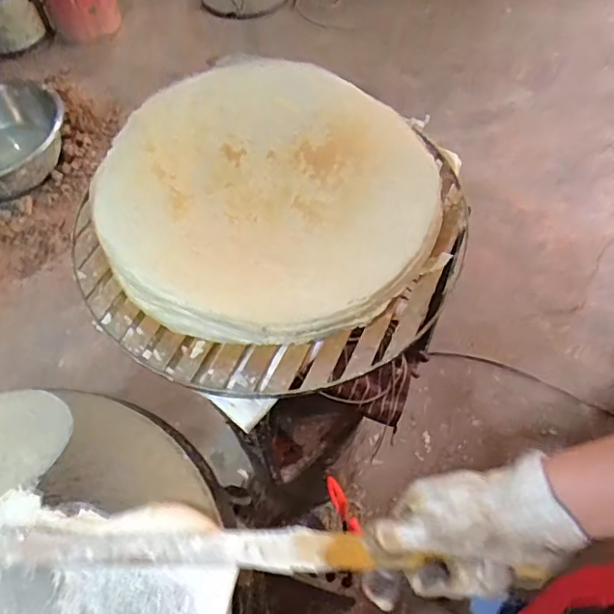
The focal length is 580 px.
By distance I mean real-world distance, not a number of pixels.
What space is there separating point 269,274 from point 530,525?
352 mm

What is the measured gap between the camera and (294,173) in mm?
681

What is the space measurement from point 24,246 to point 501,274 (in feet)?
4.957

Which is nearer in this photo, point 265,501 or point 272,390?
point 272,390

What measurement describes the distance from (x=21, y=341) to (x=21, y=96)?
919 millimetres

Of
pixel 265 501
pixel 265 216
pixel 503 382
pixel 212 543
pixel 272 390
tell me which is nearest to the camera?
pixel 212 543

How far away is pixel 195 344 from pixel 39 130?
1914 mm

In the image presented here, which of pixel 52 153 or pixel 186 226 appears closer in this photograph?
pixel 186 226

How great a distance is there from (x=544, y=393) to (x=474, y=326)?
9.73 inches

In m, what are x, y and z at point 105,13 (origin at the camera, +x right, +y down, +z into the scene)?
(-0.870, -1.270, 2.538)

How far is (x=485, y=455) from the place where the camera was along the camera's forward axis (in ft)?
4.503

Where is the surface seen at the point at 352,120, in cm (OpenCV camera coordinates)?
(5.6, -22.7, 71.2)

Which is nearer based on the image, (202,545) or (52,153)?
(202,545)

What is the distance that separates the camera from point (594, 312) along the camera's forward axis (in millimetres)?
1666

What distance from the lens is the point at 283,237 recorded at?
0.655 m

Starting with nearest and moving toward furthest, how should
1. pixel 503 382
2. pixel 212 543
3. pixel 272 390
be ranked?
pixel 212 543, pixel 272 390, pixel 503 382

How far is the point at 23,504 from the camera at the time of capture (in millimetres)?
486

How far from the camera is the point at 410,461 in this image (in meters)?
1.384

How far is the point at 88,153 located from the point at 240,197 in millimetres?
1647

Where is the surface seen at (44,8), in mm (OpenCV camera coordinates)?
(-1081, -1233, 2424)

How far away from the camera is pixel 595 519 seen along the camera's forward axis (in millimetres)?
393

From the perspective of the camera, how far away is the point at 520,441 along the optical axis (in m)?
1.370

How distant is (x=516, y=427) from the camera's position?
1.443 metres
